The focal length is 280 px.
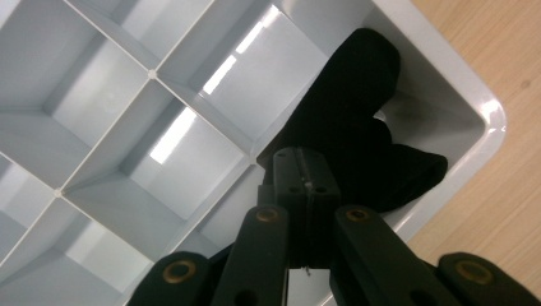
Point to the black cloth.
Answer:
(357, 128)

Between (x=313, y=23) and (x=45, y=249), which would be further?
(x=45, y=249)

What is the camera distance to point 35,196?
185mm

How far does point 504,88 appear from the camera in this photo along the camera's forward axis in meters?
0.185

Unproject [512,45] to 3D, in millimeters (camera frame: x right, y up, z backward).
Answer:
(158, 71, -180)

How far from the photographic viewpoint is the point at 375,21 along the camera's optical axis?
106 millimetres

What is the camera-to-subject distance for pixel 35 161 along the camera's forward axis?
0.135 m

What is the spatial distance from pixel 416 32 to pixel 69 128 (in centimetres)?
20.0

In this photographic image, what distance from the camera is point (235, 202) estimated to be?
189 millimetres

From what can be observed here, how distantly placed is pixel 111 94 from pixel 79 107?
22 mm

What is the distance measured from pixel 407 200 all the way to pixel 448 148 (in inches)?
1.24

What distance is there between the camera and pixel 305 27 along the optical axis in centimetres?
16.3

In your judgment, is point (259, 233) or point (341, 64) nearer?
point (259, 233)

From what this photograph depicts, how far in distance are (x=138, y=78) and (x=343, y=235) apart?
16.2cm

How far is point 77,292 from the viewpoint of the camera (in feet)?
0.583

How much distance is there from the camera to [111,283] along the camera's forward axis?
0.197 meters

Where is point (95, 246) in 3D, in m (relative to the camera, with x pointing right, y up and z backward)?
(-0.122, -0.065, -0.191)

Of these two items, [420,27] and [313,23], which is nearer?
[420,27]
